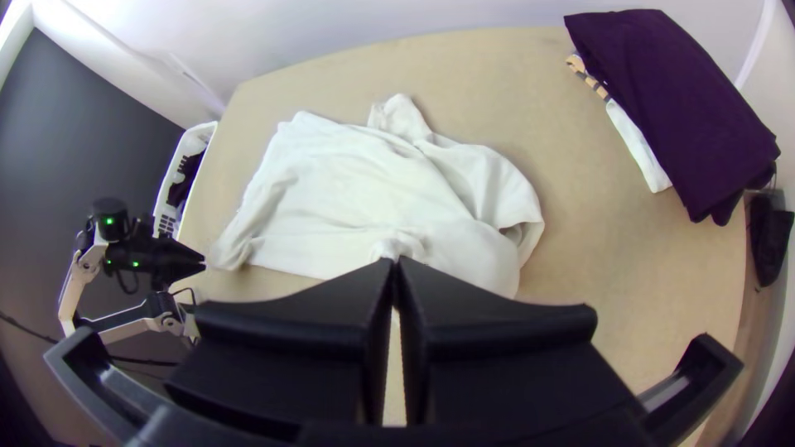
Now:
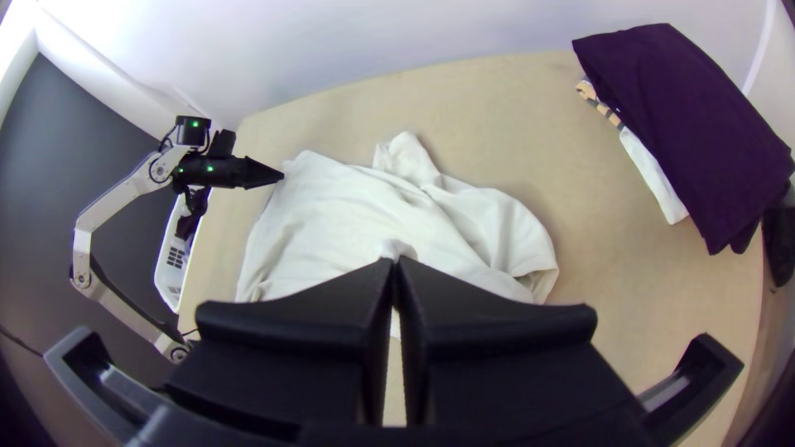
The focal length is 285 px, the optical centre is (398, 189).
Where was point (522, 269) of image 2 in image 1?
[508, 221]
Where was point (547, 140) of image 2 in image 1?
[536, 106]
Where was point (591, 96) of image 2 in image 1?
[580, 69]
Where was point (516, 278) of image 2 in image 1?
[502, 230]
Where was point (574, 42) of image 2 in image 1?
[565, 18]
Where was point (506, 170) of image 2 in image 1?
[495, 131]
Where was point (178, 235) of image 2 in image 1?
[169, 202]
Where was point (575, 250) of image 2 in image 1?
[559, 208]
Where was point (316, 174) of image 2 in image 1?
[311, 132]
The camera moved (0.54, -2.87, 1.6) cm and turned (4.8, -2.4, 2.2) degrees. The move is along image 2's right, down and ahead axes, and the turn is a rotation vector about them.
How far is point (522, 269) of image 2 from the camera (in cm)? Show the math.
In image 1: (508, 221)
Lens distortion: too large to triangulate
Depth by eye ≈ 28.2 cm
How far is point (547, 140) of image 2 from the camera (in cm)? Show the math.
In image 1: (536, 106)
Lens distortion: too large to triangulate
Depth by eye ≈ 32.8 cm
